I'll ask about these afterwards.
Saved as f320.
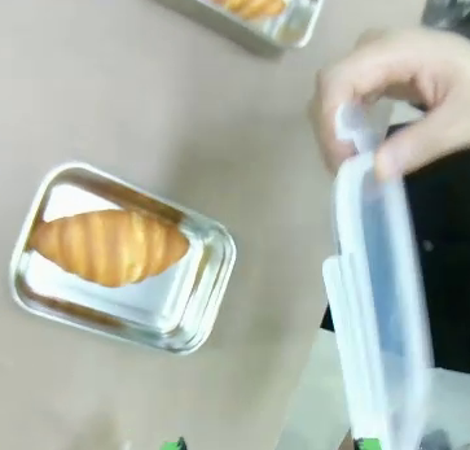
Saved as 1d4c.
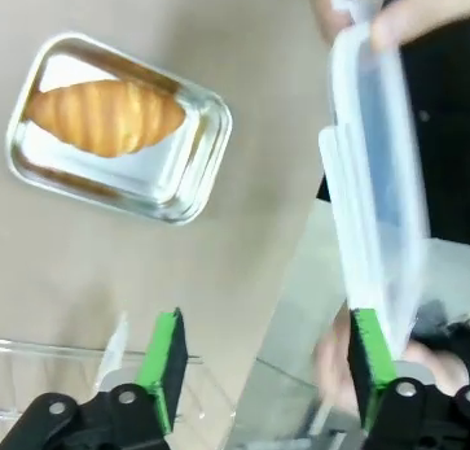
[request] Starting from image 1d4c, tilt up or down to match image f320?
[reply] up
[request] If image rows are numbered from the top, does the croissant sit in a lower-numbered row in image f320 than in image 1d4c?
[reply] no
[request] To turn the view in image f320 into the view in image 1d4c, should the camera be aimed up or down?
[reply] down
